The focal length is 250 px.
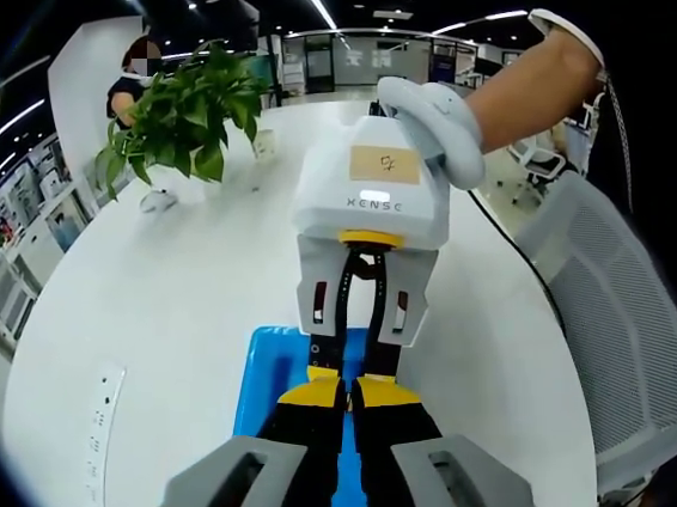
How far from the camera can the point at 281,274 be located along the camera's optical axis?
1.084 feet

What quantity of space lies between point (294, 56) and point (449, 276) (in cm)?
659.0

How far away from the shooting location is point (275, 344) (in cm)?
22.0

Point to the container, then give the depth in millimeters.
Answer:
(260, 384), 192 millimeters

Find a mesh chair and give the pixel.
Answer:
(629, 323)

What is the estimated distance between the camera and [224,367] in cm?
23.3

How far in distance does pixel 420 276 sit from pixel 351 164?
8.7cm

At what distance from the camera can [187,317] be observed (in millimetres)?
283

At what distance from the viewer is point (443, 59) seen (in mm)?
4272

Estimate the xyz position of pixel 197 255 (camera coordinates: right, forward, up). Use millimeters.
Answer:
(-232, 372, -1)

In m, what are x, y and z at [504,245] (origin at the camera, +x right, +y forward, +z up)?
(0.266, 0.345, 0.015)

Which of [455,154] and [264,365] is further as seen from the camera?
[264,365]

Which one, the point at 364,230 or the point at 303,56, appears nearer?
the point at 364,230

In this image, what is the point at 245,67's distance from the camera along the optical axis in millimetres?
368

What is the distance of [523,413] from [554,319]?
0.469 ft

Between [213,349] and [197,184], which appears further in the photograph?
[197,184]

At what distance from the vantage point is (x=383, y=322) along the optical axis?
0.494ft

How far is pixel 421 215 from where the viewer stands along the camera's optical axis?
0.283 ft

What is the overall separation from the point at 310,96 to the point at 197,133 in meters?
5.752
